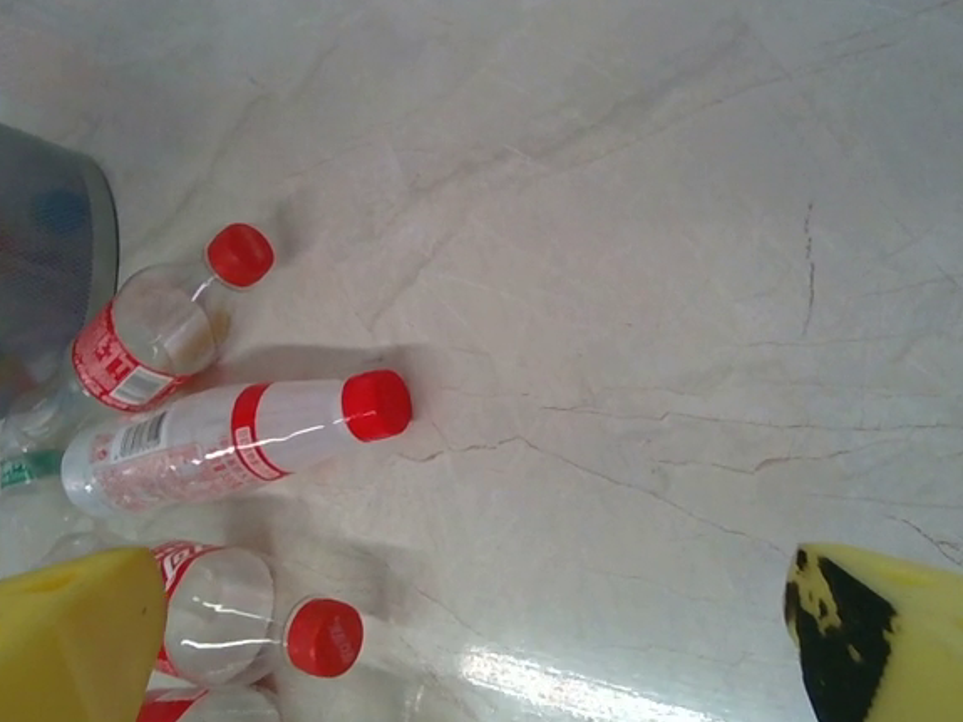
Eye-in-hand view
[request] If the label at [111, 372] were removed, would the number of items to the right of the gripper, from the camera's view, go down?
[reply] No
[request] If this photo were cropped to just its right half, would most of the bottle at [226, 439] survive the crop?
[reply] No
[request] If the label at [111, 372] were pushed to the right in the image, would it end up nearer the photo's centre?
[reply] Yes
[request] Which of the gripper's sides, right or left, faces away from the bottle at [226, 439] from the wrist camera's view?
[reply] Right
